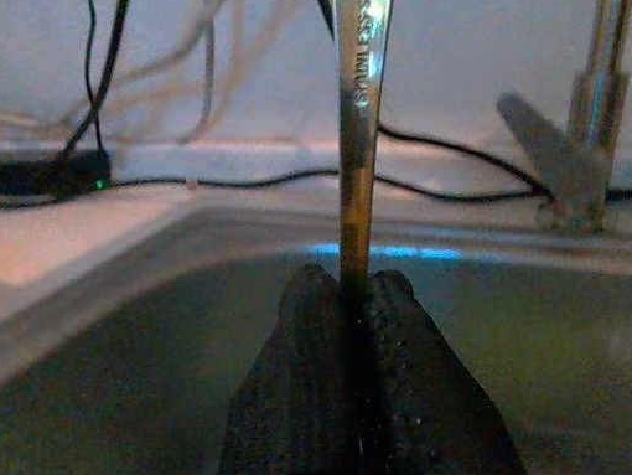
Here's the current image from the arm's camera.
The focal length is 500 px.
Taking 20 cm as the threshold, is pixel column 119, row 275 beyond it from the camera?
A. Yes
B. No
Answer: A
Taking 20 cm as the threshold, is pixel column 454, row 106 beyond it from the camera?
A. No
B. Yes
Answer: B
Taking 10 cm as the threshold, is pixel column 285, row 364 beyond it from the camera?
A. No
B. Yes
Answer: A
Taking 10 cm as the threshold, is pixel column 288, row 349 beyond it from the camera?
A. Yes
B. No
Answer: B
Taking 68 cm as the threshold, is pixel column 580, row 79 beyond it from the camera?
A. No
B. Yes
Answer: A
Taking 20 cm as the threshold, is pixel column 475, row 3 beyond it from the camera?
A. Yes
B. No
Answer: A
